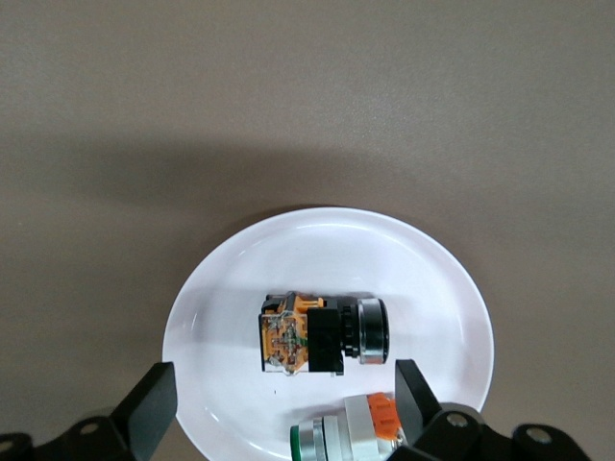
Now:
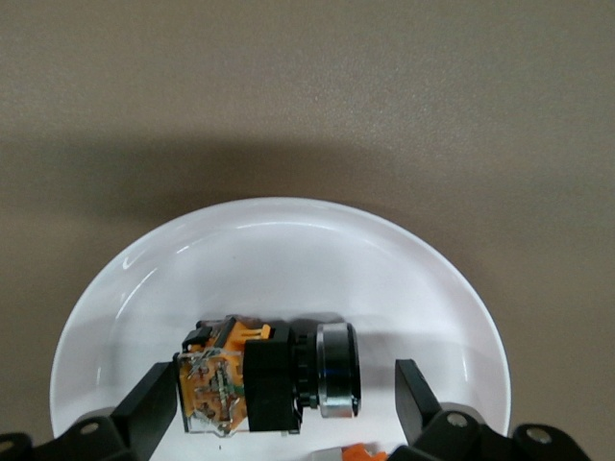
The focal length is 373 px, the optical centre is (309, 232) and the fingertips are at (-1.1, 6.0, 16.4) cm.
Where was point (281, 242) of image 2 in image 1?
[330, 239]
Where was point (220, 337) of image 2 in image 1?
[288, 305]
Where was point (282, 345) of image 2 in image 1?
[335, 311]
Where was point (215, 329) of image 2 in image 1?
[281, 300]
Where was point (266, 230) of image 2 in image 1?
[320, 230]
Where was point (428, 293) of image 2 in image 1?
[437, 280]
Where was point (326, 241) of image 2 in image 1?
[364, 239]
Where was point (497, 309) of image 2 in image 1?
[486, 293]
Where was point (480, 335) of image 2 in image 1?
[474, 313]
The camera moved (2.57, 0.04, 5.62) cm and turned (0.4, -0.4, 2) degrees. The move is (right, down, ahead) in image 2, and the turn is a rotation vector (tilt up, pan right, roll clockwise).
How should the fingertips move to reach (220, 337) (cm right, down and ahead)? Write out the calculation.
Match in image 1: (288, 305)
Lens distortion: small
Corrected for the turn = (288, 305) rotated by (-0.4, 0.4, -2) degrees = (293, 308)
Parallax in x = 293 - 220 = 73 px
Pixels from centre = 293 - 309 = -16 px
Depth = (focal length * move right - pixels from centre * move ahead) / parallax = (373 * 2.57 - (-16) * 5.62) / 73 = (958.61 - (-89.92)) / 73 = 1048.53 / 73 = 14.4 cm
Right of the camera = (x - centre x) * depth / focal length = (220 - 309) * 14.4 / 373 = -3.4 cm
Down from the camera = (y - centre y) * depth / focal length = (337 - 232) * 14.4 / 373 = 4.1 cm
From the fingertips = (right, down, depth) - fingertips = (-3.4, 4.1, 14.4) - (-1.1, 6.0, 16.4) = (-2.3, -1.9, -2.0) cm
Would the fingertips close on that exact spot? no
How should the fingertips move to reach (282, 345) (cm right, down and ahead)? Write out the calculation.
Match in image 1: (335, 311)
Lens distortion: small
Corrected for the turn = (335, 311) rotated by (-0.4, 0.4, -2) degrees = (340, 313)
Parallax in x = 340 - 282 = 58 px
Pixels from centre = 340 - 309 = 31 px
Depth = (focal length * move right - pixels from centre * move ahead) / parallax = (373 * 2.57 - 31 * 5.62) / 58 = (958.61 - 174.22) / 58 = 784.39 / 58 = 13.5 cm
Right of the camera = (x - centre x) * depth / focal length = (282 - 309) * 13.5 / 373 = -1.0 cm
Down from the camera = (y - centre y) * depth / focal length = (345 - 232) * 13.5 / 373 = 4.1 cm
From the fingertips = (right, down, depth) - fingertips = (-1.0, 4.1, 13.5) - (-1.1, 6.0, 16.4) = (0.1, -1.9, -2.9) cm
Would the fingertips close on that exact spot? no
